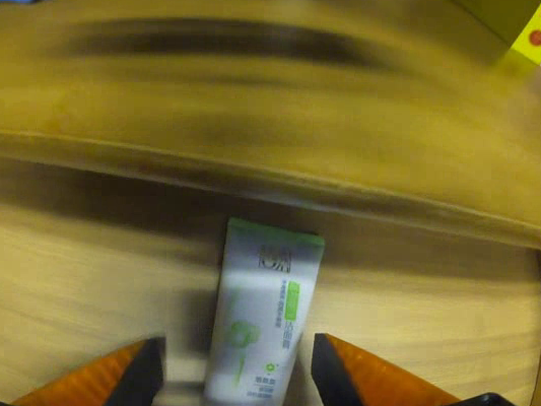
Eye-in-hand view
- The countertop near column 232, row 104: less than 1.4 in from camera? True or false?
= False
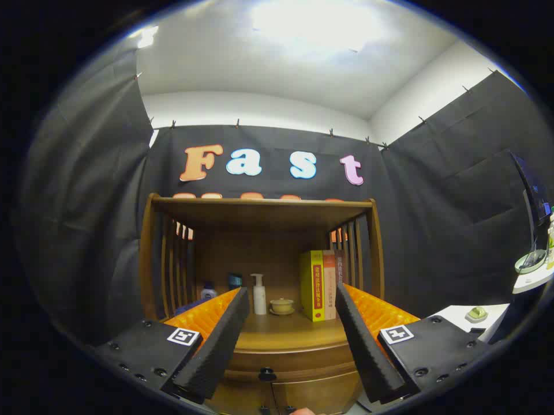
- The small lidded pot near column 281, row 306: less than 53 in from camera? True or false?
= True
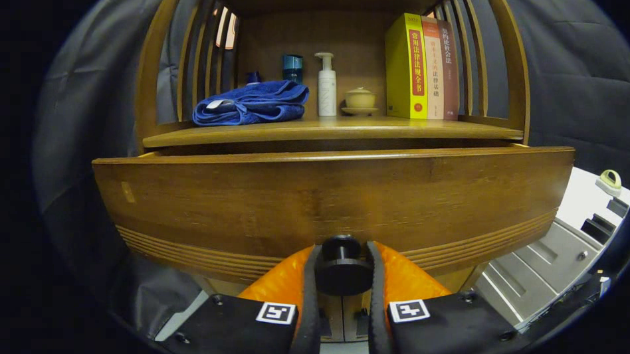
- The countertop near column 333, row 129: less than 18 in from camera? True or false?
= True
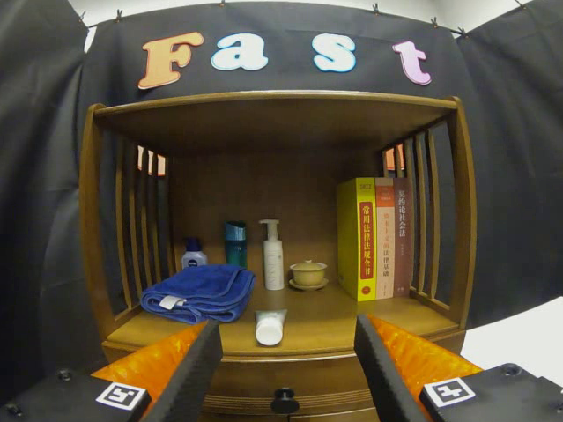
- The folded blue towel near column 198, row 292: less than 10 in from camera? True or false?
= False
